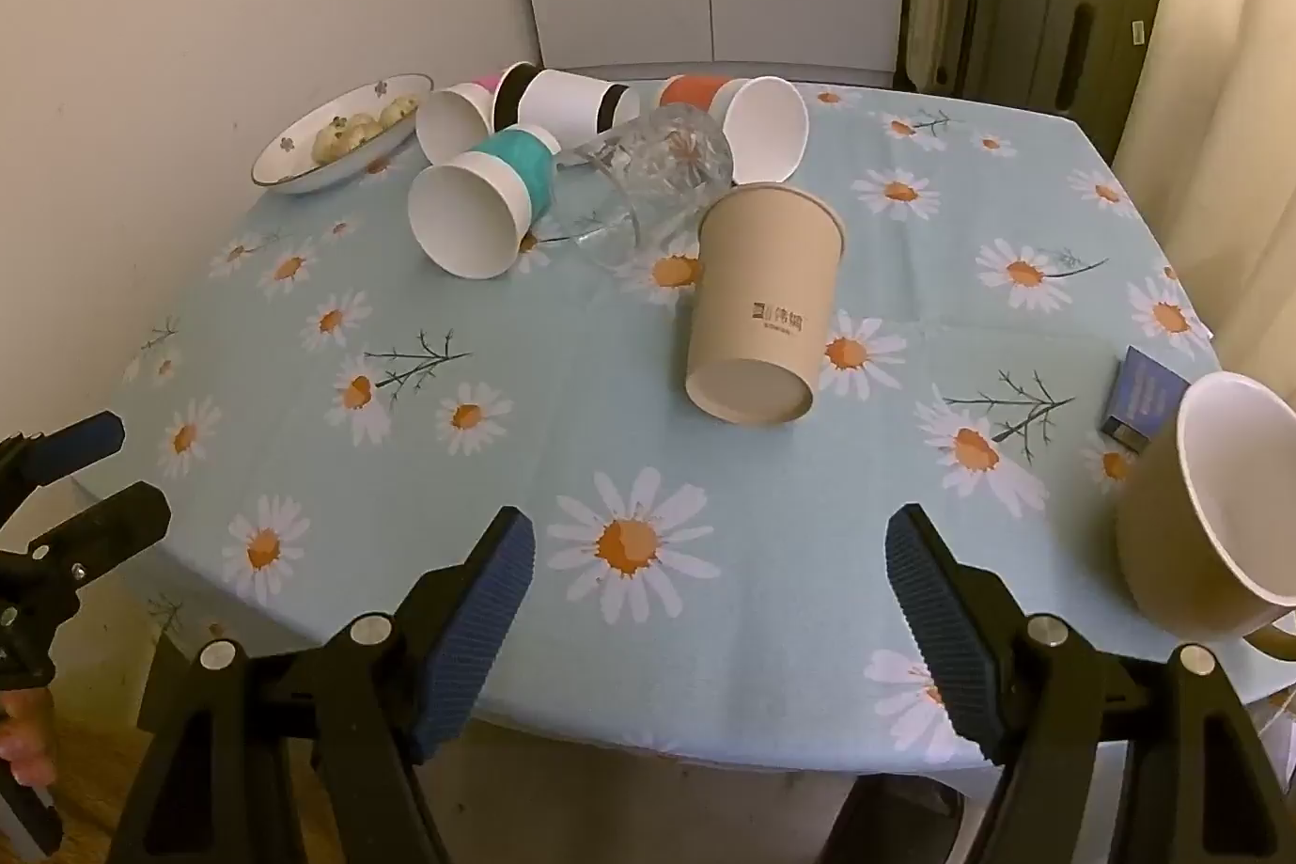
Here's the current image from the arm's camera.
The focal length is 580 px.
Question: need width of the tan paper cup located at column 772, row 243
[cm]
Answer: 5.3cm

Question: real length of the tan paper cup located at column 772, row 243? [cm]
Answer: 10.2cm

Question: distance from the tan paper cup located at column 772, row 243 to the blue box located at column 1147, row 392? [cm]
Answer: 20.0cm

Question: I want to know how far the blue box located at column 1147, row 392 is from the camera. [cm]
Answer: 22.2cm

Question: In this picture, how far from the camera is the tan paper cup located at column 772, row 243? [cm]
Answer: 22.4cm

